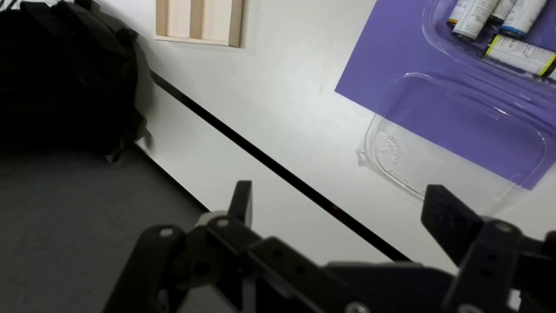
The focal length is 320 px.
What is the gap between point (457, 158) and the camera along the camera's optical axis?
38.7cm

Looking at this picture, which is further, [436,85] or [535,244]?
[436,85]

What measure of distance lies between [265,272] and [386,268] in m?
0.038

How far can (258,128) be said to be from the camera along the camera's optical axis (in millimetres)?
535

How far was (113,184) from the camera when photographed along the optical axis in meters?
0.608

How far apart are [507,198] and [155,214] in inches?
21.43

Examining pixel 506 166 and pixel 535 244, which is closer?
pixel 535 244

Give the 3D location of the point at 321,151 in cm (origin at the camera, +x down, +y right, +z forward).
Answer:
(-0.9, 6.3, 48.0)

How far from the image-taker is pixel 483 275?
0.275 feet

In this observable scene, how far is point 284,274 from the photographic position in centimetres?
8.3

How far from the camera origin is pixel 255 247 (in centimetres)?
9.4

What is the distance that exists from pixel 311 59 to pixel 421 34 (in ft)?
0.482

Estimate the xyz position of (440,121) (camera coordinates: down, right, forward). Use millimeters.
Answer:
(-45, 196, 389)

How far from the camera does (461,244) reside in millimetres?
129

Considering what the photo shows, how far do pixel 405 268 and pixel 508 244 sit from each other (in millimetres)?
39

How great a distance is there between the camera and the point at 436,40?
37.6 centimetres

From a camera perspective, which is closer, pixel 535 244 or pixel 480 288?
pixel 480 288

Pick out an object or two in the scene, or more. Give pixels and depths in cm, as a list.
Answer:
- bowl (455, 54): 36.8 cm
- tray (217, 19): 53.7 cm
- partition (197, 18): 55.0 cm
- lid (460, 134): 38.1 cm
- table (296, 96): 48.6 cm
- black strip (260, 158): 54.5 cm
